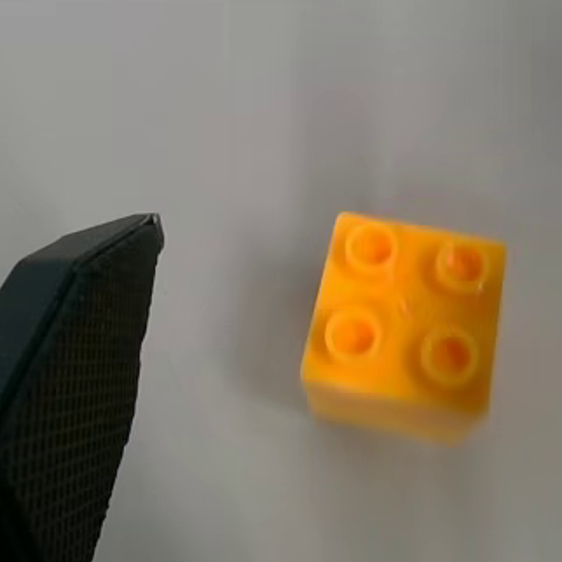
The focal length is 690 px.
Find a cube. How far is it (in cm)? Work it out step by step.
Location: (402, 328)
Opposite edges: (313, 311), (497, 345)
Apparent span = √((497 − 313)² + (345 − 311)²) = 187 px
Physical span ≈ 3.3 cm
Depth = focal length × physical span / apparent span = 690 × 3.3 / 187 = 12.2 cm
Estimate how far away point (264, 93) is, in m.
0.19
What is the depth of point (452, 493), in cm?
13.8
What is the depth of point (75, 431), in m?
0.07
